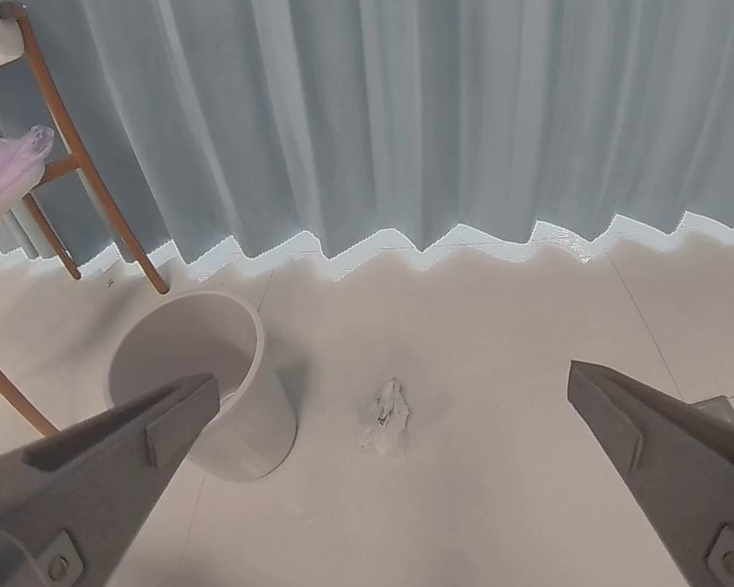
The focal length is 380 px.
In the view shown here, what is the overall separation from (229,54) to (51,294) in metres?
0.76

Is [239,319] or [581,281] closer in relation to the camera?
[239,319]

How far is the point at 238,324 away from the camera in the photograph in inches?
22.47

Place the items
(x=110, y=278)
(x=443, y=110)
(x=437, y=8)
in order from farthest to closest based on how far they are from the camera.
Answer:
(x=110, y=278) → (x=443, y=110) → (x=437, y=8)

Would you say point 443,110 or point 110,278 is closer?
point 443,110

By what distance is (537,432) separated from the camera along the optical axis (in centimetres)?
56.3

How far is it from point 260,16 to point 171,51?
0.21m

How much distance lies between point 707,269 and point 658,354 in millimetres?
315

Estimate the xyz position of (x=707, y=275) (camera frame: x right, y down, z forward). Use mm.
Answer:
(774, 6, 687)

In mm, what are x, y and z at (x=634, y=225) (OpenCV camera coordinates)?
(685, -144, 833)

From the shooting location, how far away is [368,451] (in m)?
0.59

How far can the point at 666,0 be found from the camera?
41.3 centimetres

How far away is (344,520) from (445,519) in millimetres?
134

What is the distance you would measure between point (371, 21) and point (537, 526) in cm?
79.4

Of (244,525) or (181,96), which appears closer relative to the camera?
(244,525)

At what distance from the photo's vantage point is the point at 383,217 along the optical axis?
0.86 meters

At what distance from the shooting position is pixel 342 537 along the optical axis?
493 mm

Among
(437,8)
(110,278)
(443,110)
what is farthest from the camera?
(110,278)

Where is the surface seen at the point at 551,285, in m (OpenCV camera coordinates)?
(0.384, -0.004, 0.752)

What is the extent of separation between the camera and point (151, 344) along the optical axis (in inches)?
22.09

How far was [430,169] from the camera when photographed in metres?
0.74

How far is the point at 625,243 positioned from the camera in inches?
31.38

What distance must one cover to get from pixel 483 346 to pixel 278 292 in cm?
43.5
